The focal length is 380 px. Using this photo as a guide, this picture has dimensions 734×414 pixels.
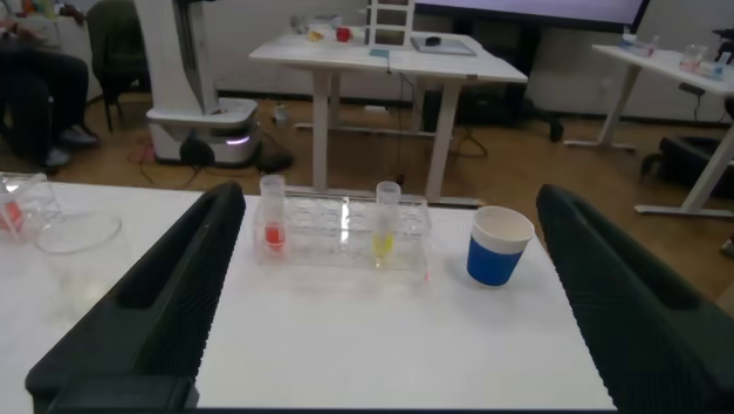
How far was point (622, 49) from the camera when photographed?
250.0cm

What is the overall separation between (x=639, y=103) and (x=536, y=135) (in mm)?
1242

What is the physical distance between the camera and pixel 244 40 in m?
3.201

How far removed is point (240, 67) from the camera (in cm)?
332.7

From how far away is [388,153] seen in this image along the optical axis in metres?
2.586

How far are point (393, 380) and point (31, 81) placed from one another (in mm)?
2314

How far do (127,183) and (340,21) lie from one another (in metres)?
1.564

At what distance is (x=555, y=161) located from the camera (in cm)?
268.7

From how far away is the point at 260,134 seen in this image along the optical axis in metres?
2.518

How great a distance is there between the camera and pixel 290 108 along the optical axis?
3.236m

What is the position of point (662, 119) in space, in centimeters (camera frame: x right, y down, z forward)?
(276.0, -82.1, 356.5)

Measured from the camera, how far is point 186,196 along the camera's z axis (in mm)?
664

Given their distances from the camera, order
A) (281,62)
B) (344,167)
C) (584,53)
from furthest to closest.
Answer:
(584,53)
(344,167)
(281,62)

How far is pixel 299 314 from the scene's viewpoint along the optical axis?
0.461 metres

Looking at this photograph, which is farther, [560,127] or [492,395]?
[560,127]

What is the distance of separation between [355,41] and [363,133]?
2.895ft

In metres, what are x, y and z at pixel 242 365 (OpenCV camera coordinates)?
(-0.132, 0.168, 0.397)

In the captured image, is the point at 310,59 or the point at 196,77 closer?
the point at 310,59

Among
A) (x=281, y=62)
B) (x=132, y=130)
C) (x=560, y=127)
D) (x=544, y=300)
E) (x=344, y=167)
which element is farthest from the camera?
(x=560, y=127)

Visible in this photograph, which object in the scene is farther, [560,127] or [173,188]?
[560,127]

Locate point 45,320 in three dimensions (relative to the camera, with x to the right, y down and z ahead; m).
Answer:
(-0.369, 0.130, 0.424)

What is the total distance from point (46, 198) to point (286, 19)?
9.604ft

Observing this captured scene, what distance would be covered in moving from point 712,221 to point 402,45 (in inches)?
78.06
